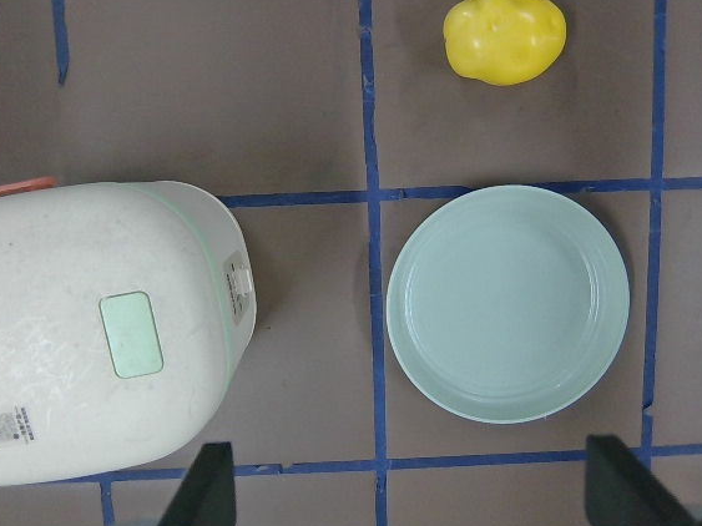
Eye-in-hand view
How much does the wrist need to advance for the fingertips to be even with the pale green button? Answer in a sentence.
The approach depth from the fingertips to the pale green button is about 14.7 cm.
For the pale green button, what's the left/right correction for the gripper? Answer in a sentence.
I need to move sideways to line up with the pale green button, and the move is 13.7 cm left.
